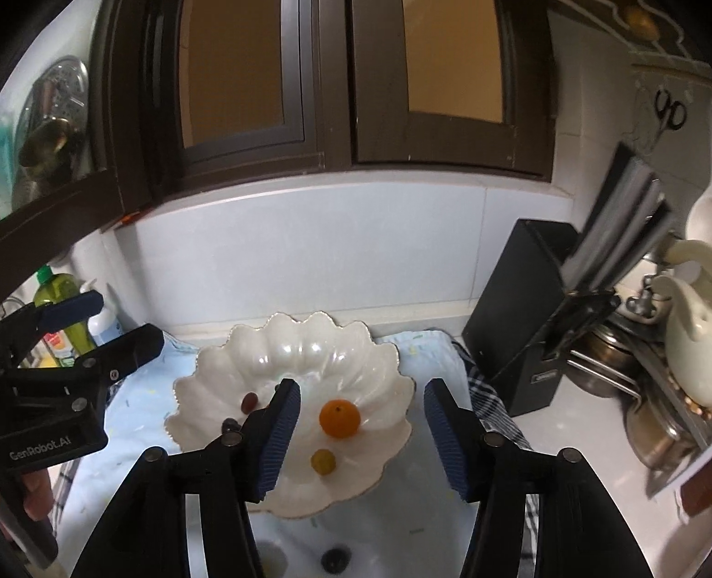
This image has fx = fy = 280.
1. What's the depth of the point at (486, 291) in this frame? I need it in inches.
approx. 13.6 inches
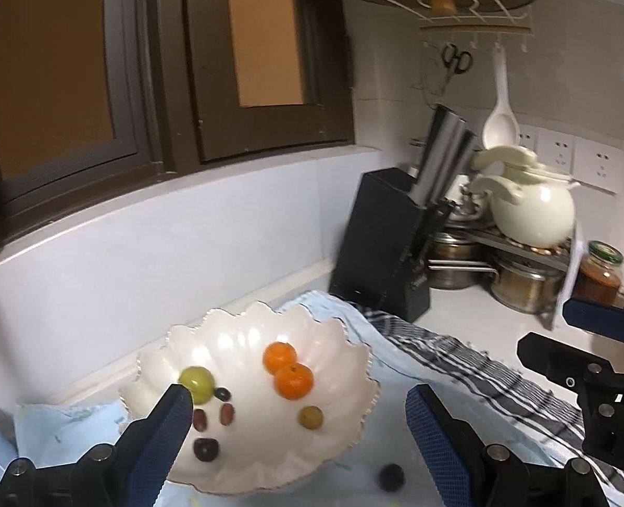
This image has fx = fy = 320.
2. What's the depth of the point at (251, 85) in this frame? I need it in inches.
approx. 19.5 inches
